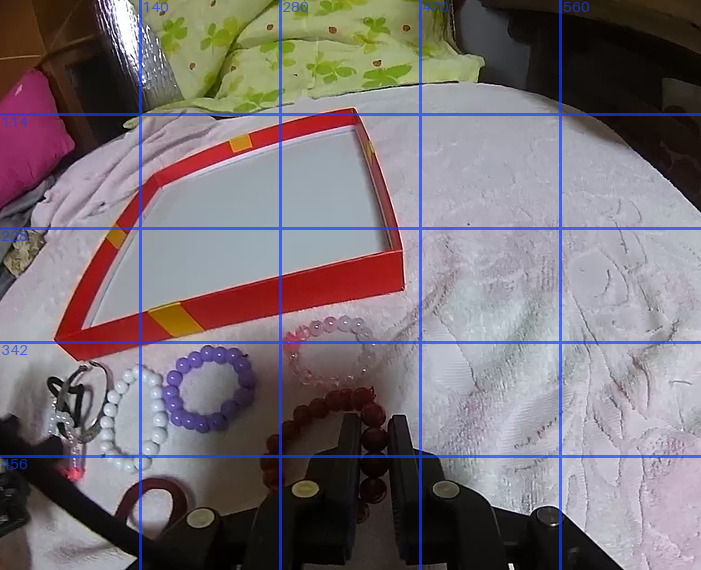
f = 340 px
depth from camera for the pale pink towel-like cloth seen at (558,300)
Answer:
The range from the camera to the pale pink towel-like cloth seen at (558,300) is 0.170 m.
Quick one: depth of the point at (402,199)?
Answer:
The camera sees the point at (402,199) at a depth of 0.262 m.
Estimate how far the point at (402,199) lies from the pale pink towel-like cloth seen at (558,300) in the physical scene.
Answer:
The vector from the pale pink towel-like cloth seen at (558,300) to the point at (402,199) has a length of 0.143 m.
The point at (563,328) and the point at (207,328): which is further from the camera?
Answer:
Looking at the point at (563,328) and the point at (207,328), the one further back is the point at (207,328).
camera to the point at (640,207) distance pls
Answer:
The camera is separated from the point at (640,207) by 0.223 m.
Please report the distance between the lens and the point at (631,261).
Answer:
The range from the camera to the point at (631,261) is 0.181 m.
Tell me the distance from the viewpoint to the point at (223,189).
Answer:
Seen from the camera, the point at (223,189) lies at a depth of 0.322 m.
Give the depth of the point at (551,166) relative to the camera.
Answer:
Measured from the camera, the point at (551,166) is 0.278 m away.
